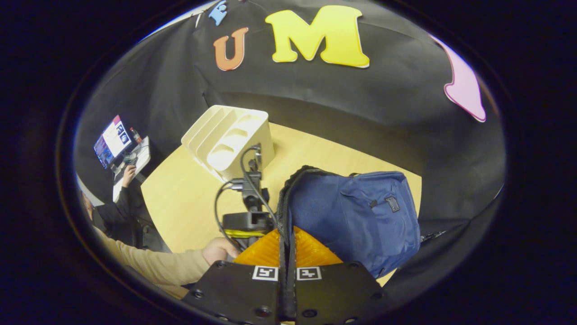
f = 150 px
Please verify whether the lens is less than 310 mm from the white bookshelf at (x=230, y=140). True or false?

false

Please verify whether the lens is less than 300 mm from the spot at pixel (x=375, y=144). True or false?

false

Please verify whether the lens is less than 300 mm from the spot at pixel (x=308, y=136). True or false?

false

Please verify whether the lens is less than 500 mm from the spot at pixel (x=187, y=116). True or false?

false

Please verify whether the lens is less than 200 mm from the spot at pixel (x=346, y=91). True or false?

false

